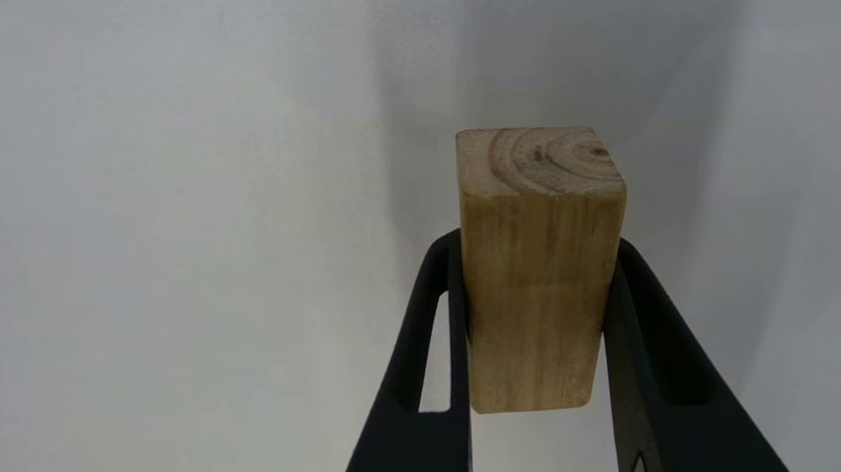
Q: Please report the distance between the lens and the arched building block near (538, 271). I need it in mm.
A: 98
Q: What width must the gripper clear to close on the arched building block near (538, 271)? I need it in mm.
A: 28
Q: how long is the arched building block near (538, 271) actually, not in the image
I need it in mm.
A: 63
